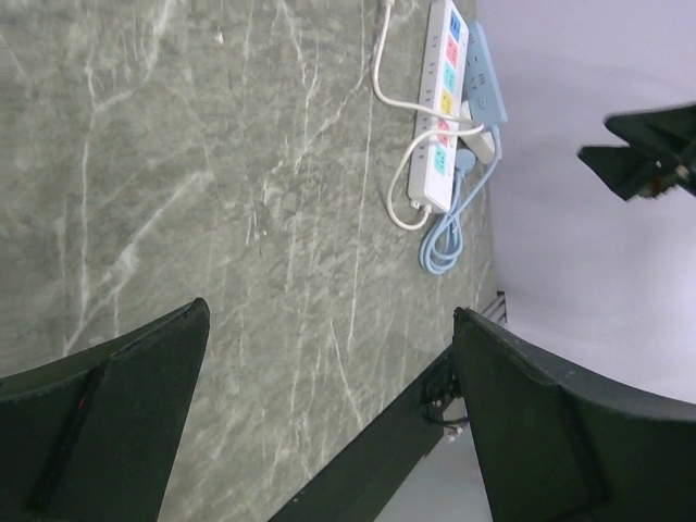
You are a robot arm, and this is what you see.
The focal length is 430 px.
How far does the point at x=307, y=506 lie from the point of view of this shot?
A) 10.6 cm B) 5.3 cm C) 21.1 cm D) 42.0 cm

D

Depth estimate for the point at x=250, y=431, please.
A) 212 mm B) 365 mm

B

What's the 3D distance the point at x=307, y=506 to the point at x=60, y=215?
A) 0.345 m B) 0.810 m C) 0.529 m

A

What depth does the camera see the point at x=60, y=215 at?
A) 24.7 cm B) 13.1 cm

A

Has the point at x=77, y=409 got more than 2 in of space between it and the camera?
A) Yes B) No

A

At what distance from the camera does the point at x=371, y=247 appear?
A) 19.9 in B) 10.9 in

A

